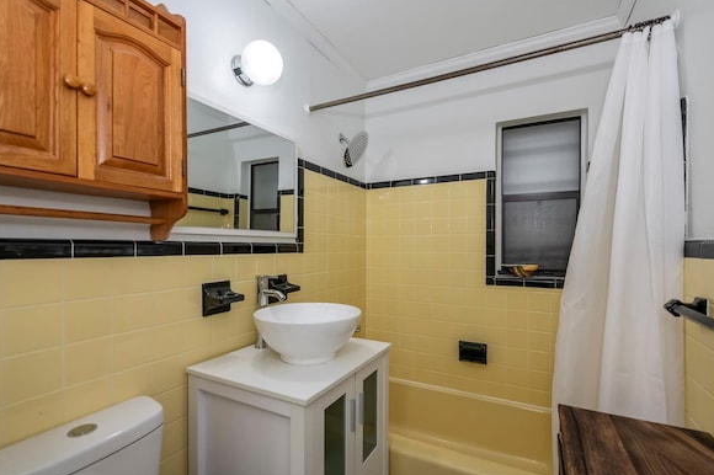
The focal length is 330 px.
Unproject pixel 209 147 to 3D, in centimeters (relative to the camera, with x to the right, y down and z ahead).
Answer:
(-59, -36, 130)

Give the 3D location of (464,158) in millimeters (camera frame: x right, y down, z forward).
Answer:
(706, -521, 2185)

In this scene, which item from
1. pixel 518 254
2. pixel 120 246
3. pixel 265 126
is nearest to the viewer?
pixel 120 246

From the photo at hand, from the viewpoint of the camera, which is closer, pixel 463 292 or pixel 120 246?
pixel 120 246

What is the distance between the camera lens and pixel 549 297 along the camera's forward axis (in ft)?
6.35

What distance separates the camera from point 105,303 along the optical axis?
3.18 ft

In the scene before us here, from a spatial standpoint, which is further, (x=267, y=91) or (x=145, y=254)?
(x=267, y=91)

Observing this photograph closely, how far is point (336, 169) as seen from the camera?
2136 millimetres

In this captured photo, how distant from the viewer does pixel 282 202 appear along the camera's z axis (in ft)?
5.43

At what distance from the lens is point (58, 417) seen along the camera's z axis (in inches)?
34.3

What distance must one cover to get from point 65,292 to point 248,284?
2.14 feet

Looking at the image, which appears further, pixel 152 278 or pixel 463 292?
pixel 463 292

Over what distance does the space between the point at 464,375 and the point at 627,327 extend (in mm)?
1095

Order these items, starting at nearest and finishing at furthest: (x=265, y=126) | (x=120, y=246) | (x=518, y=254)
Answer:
(x=120, y=246) → (x=265, y=126) → (x=518, y=254)

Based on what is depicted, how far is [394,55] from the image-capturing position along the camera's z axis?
2.16 metres

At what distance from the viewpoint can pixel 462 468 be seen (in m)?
1.62

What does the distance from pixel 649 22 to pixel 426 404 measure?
7.29 feet

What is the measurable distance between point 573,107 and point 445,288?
131 cm

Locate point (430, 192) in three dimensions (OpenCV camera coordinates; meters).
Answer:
(0.50, -0.31, 2.27)

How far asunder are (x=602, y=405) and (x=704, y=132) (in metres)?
0.99

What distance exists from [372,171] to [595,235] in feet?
4.83

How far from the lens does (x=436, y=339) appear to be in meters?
2.23

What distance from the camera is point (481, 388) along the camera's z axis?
2084mm
